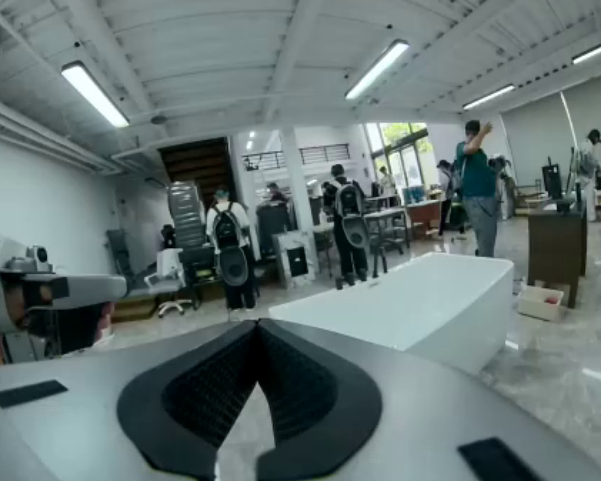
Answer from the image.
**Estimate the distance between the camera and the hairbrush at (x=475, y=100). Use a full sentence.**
I don't see the hairbrush anywhere in the frame.

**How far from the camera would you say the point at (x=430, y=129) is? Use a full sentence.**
The point at (x=430, y=129) is at a depth of 4.72m.

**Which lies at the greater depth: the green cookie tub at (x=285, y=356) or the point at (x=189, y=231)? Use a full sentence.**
The camera can't see the green cookie tub from here.

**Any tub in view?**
Yes.

